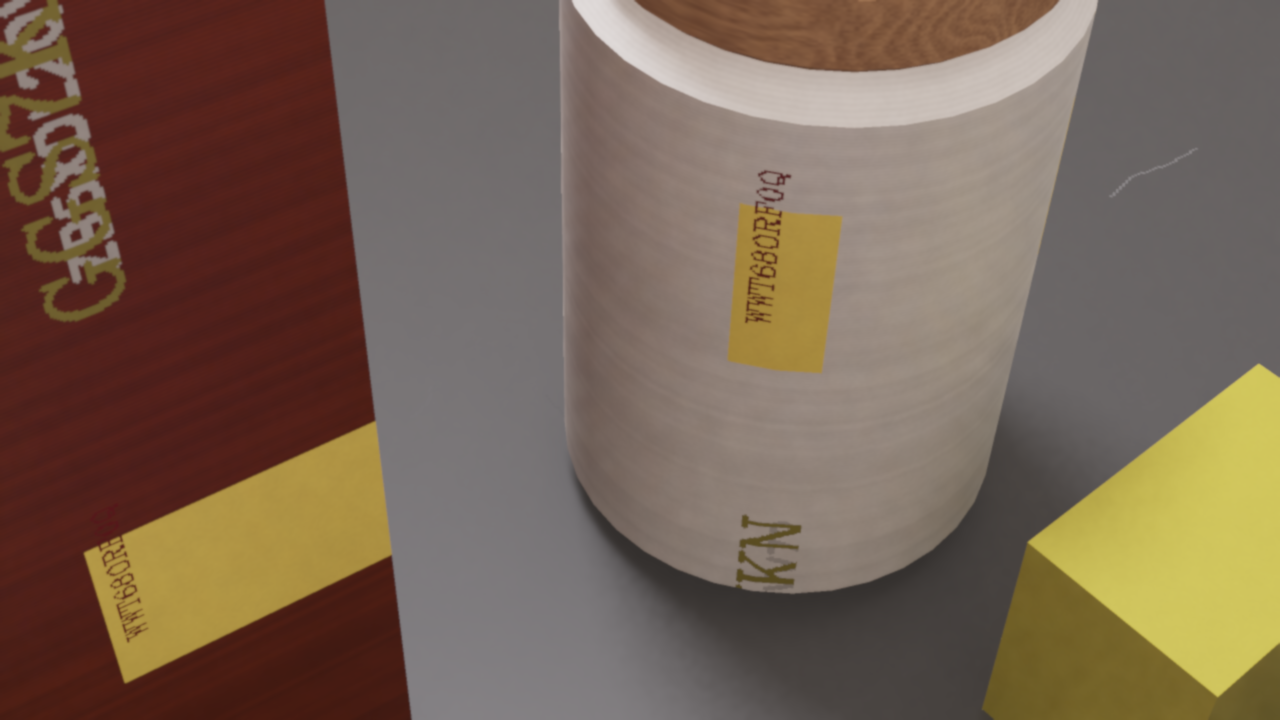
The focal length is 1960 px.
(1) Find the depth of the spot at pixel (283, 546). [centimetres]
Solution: 25.9
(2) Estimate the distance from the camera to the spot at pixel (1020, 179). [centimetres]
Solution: 27.6
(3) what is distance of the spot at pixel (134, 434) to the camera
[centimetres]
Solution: 23.0
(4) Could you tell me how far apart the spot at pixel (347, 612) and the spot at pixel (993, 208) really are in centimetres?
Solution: 10.8
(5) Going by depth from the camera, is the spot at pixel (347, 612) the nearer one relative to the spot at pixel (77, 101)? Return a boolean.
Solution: false
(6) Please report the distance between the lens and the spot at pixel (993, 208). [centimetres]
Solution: 27.5
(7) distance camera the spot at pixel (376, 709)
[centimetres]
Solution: 29.8
